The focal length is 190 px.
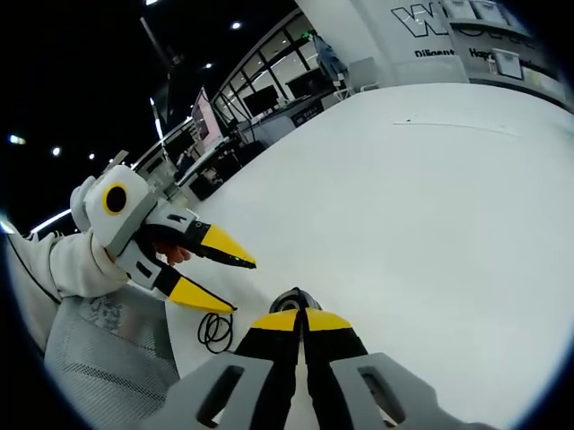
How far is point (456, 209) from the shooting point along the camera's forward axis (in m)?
0.136

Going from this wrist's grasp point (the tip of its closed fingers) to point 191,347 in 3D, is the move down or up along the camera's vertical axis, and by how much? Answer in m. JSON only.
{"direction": "down", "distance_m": 0.091}

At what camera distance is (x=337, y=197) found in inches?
9.57

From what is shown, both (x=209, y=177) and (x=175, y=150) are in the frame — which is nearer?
(x=175, y=150)

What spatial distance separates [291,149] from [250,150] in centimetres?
233.3

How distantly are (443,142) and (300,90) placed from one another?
3.463 m

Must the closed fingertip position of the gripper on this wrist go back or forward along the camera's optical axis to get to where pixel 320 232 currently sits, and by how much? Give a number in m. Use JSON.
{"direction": "forward", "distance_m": 0.085}

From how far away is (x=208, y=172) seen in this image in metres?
3.560

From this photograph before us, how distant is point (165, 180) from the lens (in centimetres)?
438.1

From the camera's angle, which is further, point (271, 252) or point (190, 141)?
point (190, 141)

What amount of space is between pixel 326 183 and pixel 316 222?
0.085 m

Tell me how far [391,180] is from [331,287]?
0.153 metres

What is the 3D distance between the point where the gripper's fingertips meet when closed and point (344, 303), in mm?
36

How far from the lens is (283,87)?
347.9 cm

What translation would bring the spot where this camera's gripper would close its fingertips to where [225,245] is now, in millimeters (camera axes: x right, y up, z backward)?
(-58, 43, -11)

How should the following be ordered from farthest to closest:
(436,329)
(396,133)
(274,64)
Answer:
(274,64)
(396,133)
(436,329)

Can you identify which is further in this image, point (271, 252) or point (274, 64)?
point (274, 64)

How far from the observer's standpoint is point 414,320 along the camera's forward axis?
0.321 feet

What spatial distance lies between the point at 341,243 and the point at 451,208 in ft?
0.397

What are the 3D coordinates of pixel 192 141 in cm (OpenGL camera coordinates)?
(-199.7, 149.0, -301.4)

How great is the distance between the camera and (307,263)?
0.186m

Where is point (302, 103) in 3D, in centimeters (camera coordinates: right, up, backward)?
(6.7, 134.1, -189.1)

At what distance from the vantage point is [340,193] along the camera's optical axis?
0.808ft

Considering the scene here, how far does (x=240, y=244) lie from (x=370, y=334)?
217 millimetres

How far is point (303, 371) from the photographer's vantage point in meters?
0.107

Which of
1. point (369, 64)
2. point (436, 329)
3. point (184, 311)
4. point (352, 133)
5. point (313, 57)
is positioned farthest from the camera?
point (313, 57)

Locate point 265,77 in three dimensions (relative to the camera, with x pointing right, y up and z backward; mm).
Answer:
(-724, 3337, -3486)
